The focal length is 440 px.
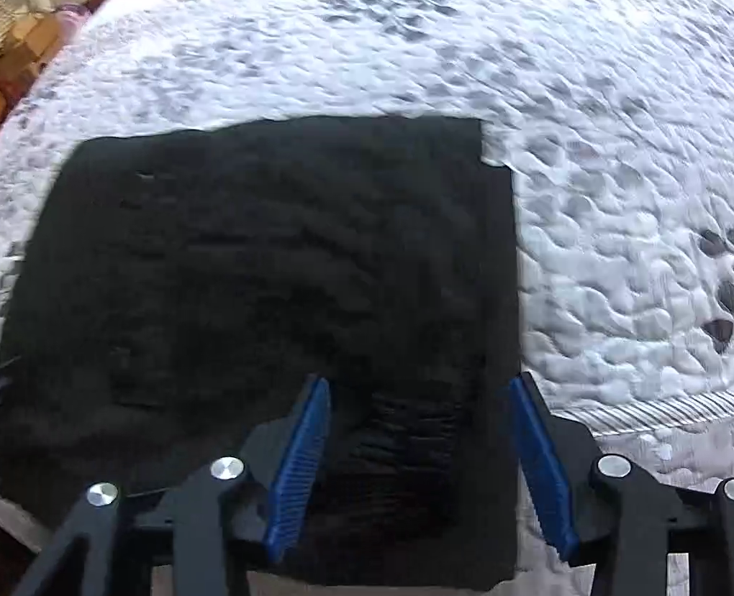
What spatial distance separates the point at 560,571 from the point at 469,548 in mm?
50

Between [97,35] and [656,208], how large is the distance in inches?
34.07

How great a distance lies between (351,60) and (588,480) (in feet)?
1.265

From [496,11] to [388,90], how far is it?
0.552 feet

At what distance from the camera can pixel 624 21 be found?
0.322m

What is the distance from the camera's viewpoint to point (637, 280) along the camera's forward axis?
220 mm

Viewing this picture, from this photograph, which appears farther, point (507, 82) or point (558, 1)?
point (558, 1)

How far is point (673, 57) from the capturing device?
0.284 metres

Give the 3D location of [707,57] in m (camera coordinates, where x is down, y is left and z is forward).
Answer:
(-0.224, -0.315, 0.276)

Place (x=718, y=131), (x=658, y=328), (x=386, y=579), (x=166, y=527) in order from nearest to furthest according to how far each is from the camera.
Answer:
1. (x=166, y=527)
2. (x=386, y=579)
3. (x=658, y=328)
4. (x=718, y=131)

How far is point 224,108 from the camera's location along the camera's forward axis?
1.189ft

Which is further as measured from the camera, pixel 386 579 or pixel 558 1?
pixel 558 1

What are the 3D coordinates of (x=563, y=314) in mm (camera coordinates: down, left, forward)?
(10, -107, 226)

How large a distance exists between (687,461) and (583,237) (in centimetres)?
14.5

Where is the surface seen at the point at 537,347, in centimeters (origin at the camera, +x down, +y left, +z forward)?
(2.8, -9.1, 22.4)

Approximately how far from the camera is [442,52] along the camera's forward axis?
1.105ft

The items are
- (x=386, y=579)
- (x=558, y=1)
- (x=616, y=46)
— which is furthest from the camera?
(x=558, y=1)

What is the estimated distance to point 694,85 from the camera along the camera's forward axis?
0.264 metres

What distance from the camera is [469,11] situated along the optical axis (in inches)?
14.59

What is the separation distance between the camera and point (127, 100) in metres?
0.419

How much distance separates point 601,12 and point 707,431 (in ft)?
1.333

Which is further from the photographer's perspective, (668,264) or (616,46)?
(616,46)

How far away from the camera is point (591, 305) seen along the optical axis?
0.223 meters
